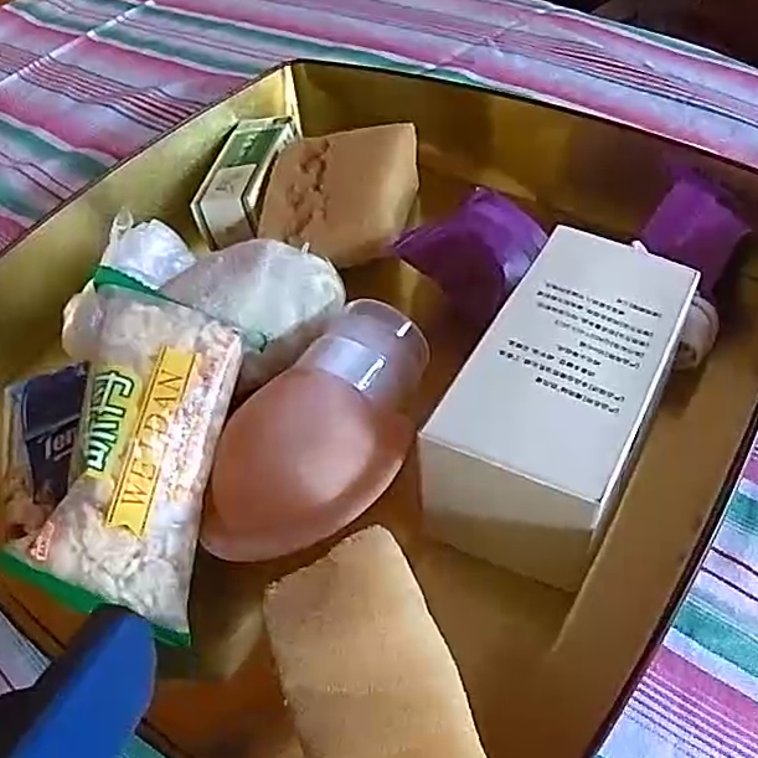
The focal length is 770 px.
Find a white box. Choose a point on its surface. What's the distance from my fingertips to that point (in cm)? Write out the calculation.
Where the fingertips would meet: at (465, 599), depth ~ 12.9 cm
White box: at (566, 380), depth ~ 20.1 cm
Forward = object depth - fingertip depth = 20.1 - 12.9 = 7.2 cm
Right of the fingertips ~ 2.7 cm
Down from the fingertips ~ -3.9 cm
Straight-line distance = sqrt(forward**2 + right**2 + down**2) = sqrt(7.2**2 + 2.7**2 + (-3.9)**2) = 8.6 cm
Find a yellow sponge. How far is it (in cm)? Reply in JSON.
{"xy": [380, 696], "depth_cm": 14.5}
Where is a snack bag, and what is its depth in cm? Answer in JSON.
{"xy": [138, 467], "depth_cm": 19.5}
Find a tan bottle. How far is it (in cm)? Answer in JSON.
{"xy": [318, 454], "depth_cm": 20.7}
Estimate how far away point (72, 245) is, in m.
0.295
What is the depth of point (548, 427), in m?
0.192
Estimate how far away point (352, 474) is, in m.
0.205
